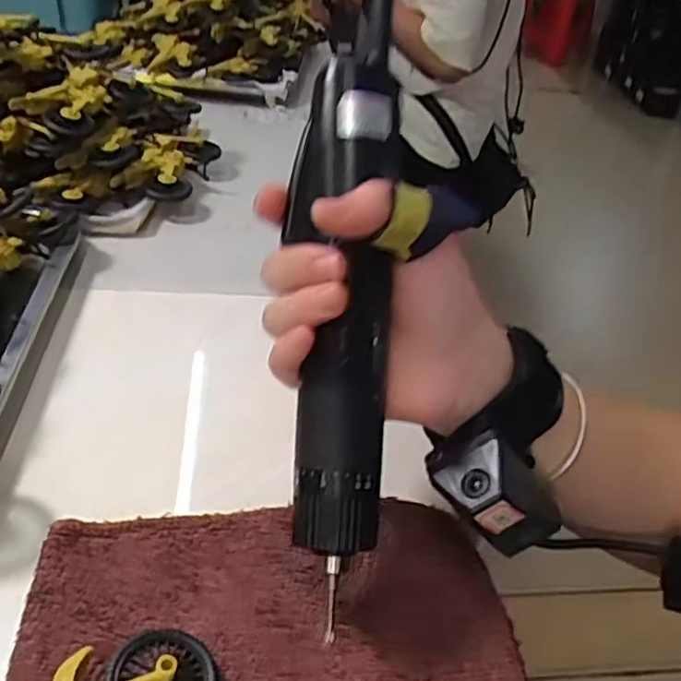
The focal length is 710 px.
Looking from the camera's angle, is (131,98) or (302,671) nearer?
(302,671)

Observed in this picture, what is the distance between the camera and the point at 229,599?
0.936 ft

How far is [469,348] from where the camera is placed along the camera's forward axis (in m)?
0.287

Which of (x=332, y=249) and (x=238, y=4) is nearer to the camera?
(x=332, y=249)

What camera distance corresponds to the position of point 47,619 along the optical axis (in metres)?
0.272

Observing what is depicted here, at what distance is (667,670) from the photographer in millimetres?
1081

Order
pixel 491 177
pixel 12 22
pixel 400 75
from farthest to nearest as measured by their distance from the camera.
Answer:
pixel 491 177, pixel 400 75, pixel 12 22

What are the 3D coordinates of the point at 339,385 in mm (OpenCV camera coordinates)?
(-1, 18, 279)

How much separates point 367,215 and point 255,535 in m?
0.148

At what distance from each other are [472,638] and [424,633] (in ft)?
0.064

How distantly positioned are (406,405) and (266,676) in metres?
0.117

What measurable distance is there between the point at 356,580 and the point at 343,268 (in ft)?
0.436

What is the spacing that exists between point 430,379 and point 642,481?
142 mm

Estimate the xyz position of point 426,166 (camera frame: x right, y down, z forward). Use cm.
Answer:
(14.1, -28.4, 115.1)

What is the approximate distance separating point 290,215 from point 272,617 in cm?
16.1

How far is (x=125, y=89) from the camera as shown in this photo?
56.3cm

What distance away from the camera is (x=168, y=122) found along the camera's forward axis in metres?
0.607

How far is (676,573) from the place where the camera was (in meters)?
0.344

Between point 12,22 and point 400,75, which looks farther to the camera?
point 400,75

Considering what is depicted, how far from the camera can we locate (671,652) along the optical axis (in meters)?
1.082

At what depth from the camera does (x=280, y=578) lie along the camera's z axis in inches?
11.55

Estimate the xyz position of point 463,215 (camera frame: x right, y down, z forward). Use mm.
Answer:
(240, -243, 1373)

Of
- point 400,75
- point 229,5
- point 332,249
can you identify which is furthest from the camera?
point 400,75
